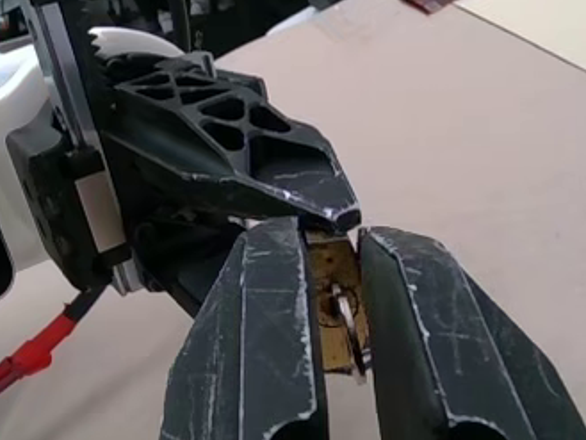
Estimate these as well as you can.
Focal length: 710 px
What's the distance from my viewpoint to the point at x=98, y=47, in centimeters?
about 17.8 cm

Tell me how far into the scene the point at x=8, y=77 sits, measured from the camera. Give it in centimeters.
about 20.1 cm

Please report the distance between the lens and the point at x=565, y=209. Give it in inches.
about 12.5 in

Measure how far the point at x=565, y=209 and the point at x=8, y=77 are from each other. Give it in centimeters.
about 23.7 cm

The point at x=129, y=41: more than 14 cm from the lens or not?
yes

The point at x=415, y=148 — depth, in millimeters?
about 405 mm

